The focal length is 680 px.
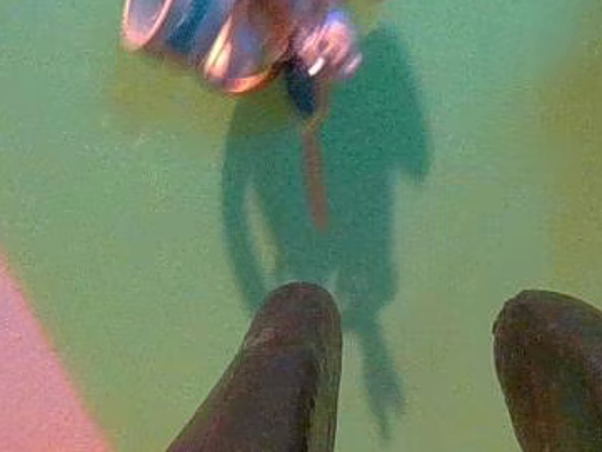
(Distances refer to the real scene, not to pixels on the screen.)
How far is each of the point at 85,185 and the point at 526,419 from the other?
148 millimetres

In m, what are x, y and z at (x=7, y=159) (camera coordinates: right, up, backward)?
(-0.078, 0.018, -0.194)

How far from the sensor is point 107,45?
184 millimetres

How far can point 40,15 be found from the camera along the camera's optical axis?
0.179 m

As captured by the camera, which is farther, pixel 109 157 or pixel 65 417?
pixel 65 417

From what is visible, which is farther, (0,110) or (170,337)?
(170,337)

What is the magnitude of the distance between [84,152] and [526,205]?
146 millimetres

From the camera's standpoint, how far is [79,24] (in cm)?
18.1

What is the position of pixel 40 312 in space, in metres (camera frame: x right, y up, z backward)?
(-0.079, -0.027, -0.216)

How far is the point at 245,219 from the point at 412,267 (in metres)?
0.063

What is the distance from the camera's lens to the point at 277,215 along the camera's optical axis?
0.712 feet

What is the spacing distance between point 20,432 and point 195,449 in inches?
7.89

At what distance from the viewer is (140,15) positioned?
157mm

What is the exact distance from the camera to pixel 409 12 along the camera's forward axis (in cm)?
19.9

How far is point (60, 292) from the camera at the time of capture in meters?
0.214

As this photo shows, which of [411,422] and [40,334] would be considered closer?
[40,334]

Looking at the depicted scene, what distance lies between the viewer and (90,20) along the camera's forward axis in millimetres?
181

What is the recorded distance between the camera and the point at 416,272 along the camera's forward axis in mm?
238

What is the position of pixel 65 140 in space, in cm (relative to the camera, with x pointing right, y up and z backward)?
(-6.3, 2.3, -19.4)

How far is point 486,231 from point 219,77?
0.118m

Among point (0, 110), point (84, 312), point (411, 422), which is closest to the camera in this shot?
point (0, 110)

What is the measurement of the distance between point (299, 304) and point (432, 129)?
138 mm

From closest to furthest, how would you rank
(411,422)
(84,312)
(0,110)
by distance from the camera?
1. (0,110)
2. (84,312)
3. (411,422)
